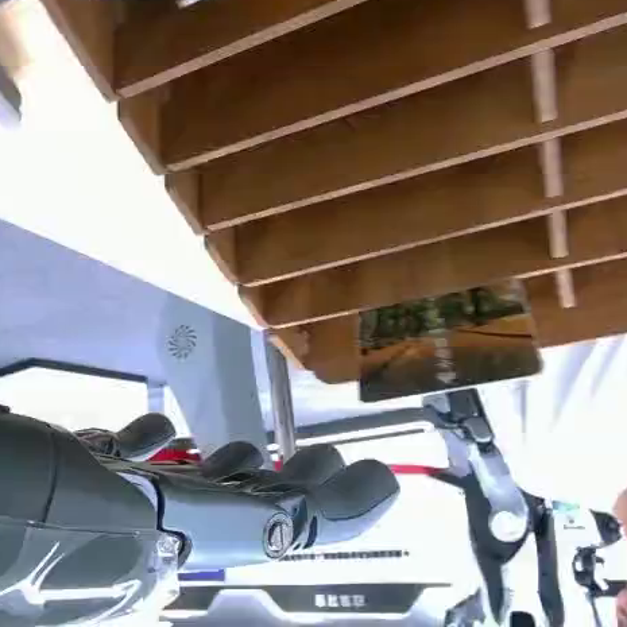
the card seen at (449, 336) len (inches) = 2.1
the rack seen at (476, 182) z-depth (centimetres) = 17.6
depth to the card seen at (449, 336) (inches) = 7.4
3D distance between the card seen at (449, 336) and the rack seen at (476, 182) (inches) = 1.9
